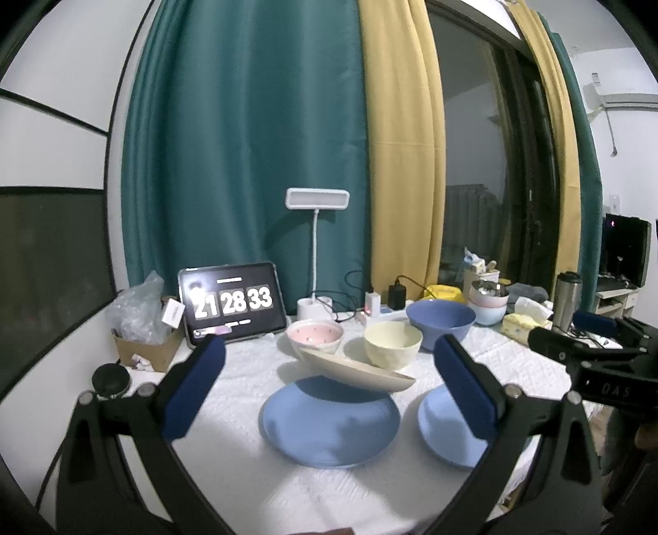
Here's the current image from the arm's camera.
- Find the distance between pixel (357, 172) and the camera.
- 26.0 inches
- How much distance separates the camera from pixel (408, 60)?
- 20.3 inches
- Find the distance between pixel (327, 473) and the camera.
- 9.1 inches
- which one is more distant pixel (359, 265) or pixel (519, 341)
- pixel (359, 265)
- From the camera, how far is pixel (402, 468)?
- 9.1 inches
- i need the depth for pixel (297, 324)
- 21.6 inches
